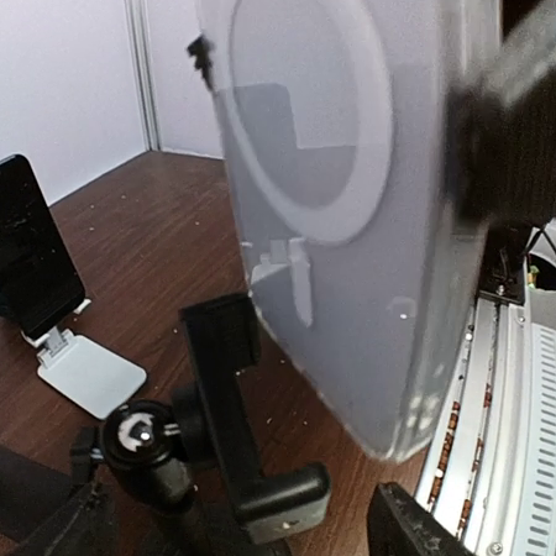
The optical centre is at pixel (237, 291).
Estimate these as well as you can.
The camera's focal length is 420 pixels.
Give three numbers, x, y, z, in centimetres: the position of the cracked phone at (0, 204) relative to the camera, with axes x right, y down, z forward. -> -18.5, -6.8, 28.3
